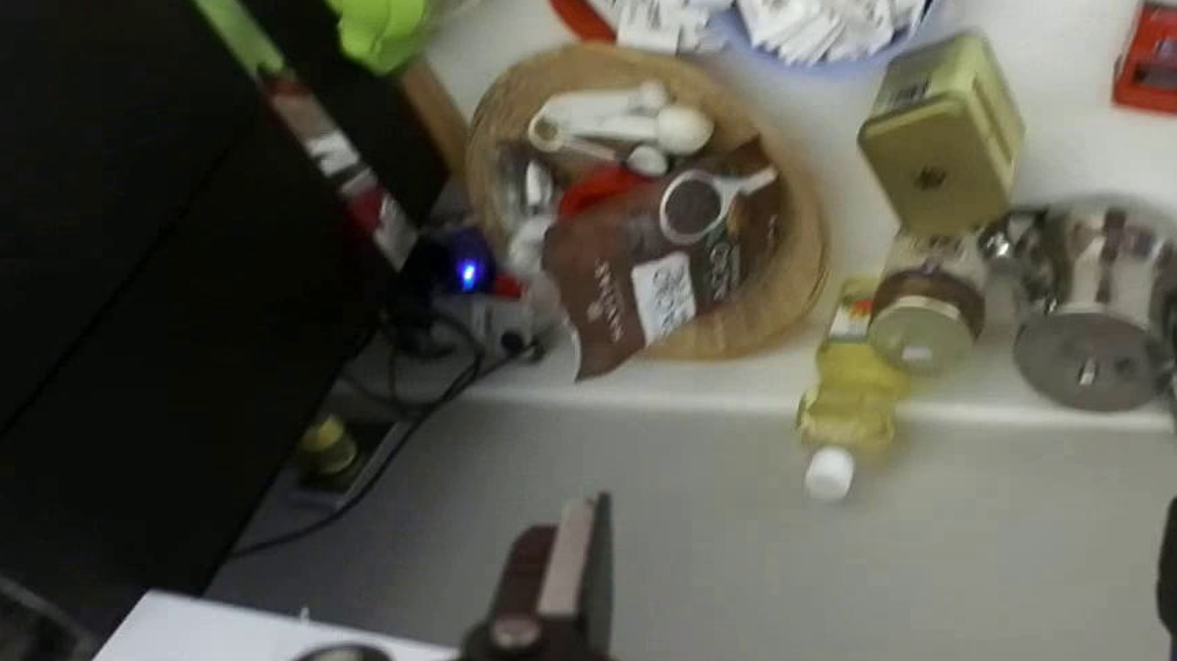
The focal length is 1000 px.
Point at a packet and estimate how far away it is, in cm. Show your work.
Pixel: (653, 256)
Edge pixels: (564, 305), (781, 208)
Size in pixels = sqrt((781 - 564)^2 + (305 - 208)^2) = 238 px
Physical size: about 17.8 cm
Depth = focal length * physical size / size in pixels = 1000 * 17.8 / 238 = 74.8 cm
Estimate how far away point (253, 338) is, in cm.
69.2
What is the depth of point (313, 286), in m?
0.737
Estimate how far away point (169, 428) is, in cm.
63.6
